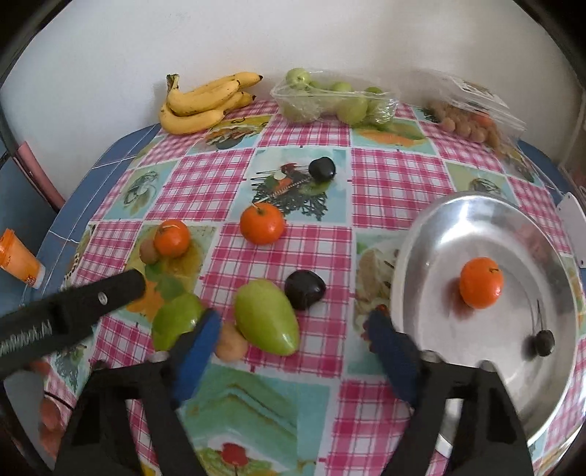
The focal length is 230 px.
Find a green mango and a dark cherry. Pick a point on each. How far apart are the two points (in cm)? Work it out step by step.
Green mango: pixel (265, 316), depth ≈ 13.0 cm
Dark cherry: pixel (304, 286), depth ≈ 15.1 cm
Gap across the image ≈ 2.8 cm
Depth gap = 15.1 - 13.0 = 2.1 cm
Total distance = √(gap across the image² + depth gap²) = √(2.8² + 2.1²) = 3.5 cm
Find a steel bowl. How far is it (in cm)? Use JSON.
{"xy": [462, 227], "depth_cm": 16.7}
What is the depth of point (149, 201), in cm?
26.5
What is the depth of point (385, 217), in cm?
19.6
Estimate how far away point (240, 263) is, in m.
0.192
